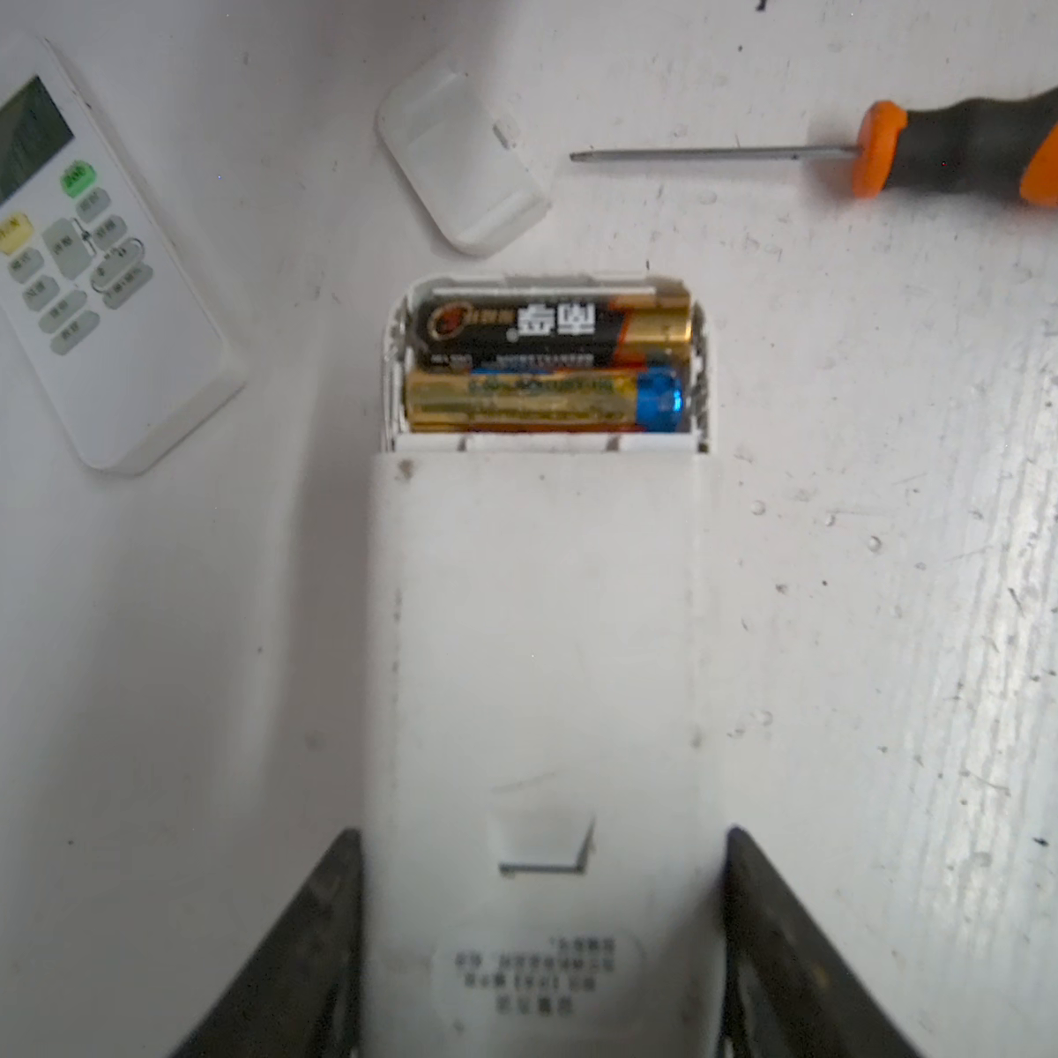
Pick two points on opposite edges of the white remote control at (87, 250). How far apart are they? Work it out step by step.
True size ≈ 5.4 cm
Edges: (0, 301), (150, 215)
Size in pixels = √((150 − 0)² + (301 − 215)²) = 173 px
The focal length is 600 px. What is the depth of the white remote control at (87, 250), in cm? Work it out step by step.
Distance = focal length × true size ÷ size in pixels = 600 × 5.4 ÷ 173 = 18.7 cm
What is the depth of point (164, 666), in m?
0.179
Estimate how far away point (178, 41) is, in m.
0.196
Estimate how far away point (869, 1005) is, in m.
0.062
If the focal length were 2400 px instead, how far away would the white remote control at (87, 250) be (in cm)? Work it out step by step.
Distance = focal length × true size ÷ size in pixels = 2400 × 5.4 ÷ 173 = 74.9 cm
